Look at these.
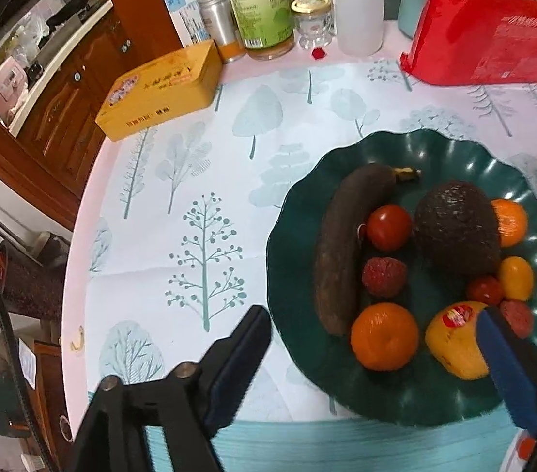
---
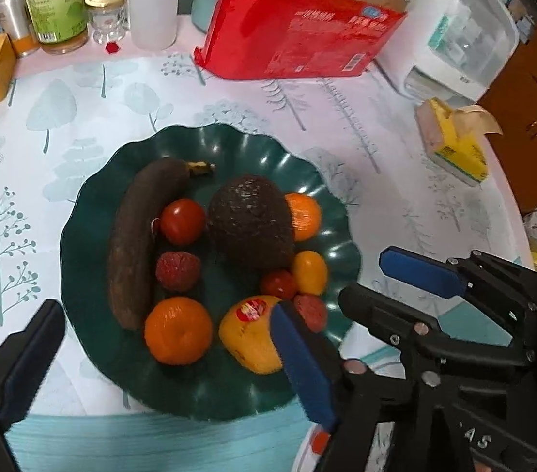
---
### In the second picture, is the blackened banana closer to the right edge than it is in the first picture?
No.

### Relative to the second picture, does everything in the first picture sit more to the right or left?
Right.

